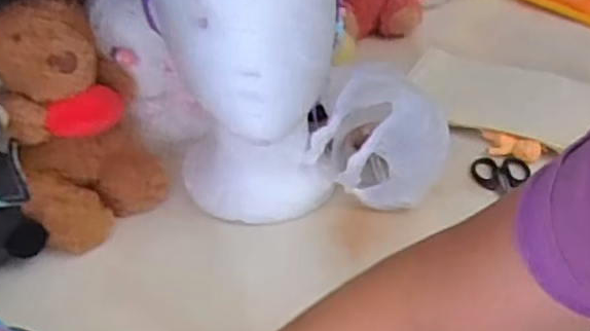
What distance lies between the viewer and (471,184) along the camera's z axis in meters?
0.71

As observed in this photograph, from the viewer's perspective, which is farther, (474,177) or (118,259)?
(474,177)

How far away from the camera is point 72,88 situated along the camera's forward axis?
0.62 meters

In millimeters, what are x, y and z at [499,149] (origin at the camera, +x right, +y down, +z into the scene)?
(233, -19, 751)

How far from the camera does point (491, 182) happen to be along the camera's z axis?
0.71 m

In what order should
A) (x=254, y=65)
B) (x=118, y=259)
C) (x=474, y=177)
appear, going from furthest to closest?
(x=474, y=177), (x=118, y=259), (x=254, y=65)

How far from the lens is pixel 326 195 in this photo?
26.98 inches

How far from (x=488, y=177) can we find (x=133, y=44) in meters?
0.38

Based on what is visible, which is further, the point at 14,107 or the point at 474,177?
the point at 474,177

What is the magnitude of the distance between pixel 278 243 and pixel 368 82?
0.598ft

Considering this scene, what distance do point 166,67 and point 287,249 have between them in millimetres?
213

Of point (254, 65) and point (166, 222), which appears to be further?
point (166, 222)

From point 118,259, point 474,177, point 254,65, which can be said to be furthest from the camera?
point 474,177

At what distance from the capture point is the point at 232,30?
0.55 meters

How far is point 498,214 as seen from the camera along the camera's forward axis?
34.2 cm

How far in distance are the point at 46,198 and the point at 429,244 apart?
0.39m

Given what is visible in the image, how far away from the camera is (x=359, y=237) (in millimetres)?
659

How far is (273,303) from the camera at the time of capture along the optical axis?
58.5 centimetres

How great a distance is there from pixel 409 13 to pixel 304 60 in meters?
0.43

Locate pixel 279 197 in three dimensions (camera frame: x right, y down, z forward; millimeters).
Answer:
(-13, 33, 669)

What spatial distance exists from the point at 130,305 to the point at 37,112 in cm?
17.8

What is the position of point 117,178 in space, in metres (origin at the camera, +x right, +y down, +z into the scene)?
(-0.163, 0.015, 0.679)

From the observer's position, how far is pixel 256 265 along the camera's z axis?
638mm
